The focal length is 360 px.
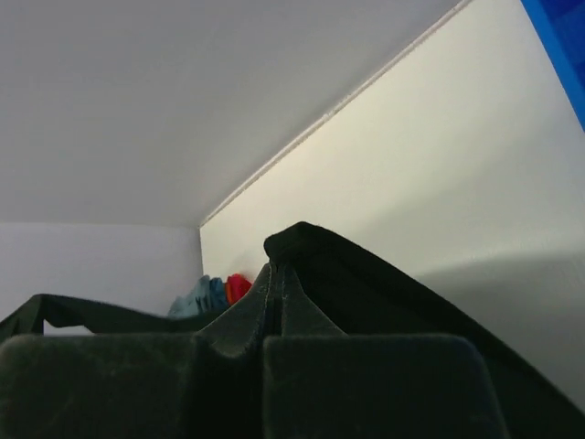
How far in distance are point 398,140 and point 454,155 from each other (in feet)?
0.289

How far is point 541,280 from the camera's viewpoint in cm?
34.0

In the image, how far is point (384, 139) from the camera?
51.1cm

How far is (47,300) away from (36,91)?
0.285 metres

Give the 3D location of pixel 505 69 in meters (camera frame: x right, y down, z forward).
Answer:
(0.226, -0.164, 0.381)

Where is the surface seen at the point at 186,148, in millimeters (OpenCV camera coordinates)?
(-203, -136, 672)

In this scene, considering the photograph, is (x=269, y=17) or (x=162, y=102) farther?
(x=162, y=102)

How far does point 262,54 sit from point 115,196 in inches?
20.73

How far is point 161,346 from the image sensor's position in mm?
33

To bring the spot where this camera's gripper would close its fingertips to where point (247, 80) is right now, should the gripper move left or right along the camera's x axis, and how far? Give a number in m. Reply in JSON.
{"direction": "left", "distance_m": 0.063}

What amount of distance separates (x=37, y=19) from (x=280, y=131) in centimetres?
38.2

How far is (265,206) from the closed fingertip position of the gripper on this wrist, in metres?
0.612

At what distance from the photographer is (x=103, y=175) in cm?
71.6

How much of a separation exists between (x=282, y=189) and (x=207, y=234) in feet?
1.235

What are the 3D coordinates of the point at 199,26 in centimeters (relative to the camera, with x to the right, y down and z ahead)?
(-11.2, -22.9, 41.8)

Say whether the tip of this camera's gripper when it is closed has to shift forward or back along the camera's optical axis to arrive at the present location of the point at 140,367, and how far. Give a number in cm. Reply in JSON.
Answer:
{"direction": "back", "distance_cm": 11.7}

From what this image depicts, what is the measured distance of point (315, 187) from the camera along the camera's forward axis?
0.626 meters

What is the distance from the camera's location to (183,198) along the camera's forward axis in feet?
2.910

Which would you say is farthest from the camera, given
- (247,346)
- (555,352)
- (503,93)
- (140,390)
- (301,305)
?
(503,93)

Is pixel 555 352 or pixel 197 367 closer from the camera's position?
pixel 197 367

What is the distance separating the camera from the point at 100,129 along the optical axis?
572 mm

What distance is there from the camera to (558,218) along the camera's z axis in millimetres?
334

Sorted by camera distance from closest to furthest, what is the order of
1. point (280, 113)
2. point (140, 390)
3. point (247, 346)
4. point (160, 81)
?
point (140, 390), point (247, 346), point (160, 81), point (280, 113)

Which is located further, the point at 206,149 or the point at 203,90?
the point at 206,149

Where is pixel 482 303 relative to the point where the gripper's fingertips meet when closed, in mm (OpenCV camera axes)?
(206, 68, 232)

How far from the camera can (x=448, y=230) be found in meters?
0.423

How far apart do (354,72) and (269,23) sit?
6.35 inches
